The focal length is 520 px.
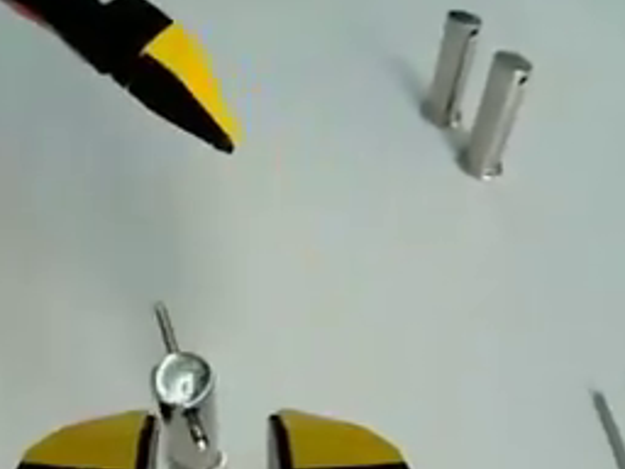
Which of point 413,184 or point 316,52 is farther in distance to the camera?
point 316,52

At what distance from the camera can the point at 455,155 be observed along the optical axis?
0.907 feet

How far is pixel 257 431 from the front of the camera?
16.3 cm

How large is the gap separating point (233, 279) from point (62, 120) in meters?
0.150

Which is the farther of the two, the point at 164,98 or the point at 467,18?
the point at 467,18

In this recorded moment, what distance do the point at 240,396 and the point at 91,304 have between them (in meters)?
0.069

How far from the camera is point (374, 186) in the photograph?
9.91 inches

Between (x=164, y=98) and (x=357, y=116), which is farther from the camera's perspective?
(x=357, y=116)

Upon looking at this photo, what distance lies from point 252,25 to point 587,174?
256 mm

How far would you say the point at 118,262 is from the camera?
20.2cm

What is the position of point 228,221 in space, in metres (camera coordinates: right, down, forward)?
(-0.037, -0.006, 0.226)

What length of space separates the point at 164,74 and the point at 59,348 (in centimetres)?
10.7

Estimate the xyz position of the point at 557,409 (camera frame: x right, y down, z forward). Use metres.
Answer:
(0.099, 0.068, 0.179)

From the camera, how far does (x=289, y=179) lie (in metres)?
0.248

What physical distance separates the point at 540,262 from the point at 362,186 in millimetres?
95

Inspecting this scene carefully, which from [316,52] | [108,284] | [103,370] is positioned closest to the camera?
[103,370]

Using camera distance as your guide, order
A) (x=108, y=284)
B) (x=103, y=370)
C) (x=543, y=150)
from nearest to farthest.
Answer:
(x=103, y=370) < (x=108, y=284) < (x=543, y=150)

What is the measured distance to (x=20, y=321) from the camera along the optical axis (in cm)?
17.6

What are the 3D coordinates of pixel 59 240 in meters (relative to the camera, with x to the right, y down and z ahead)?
(-0.109, 0.004, 0.206)

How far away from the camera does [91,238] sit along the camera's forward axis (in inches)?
8.23

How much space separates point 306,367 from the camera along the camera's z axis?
0.182m

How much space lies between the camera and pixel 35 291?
18.6 centimetres

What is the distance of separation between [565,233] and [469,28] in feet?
0.378
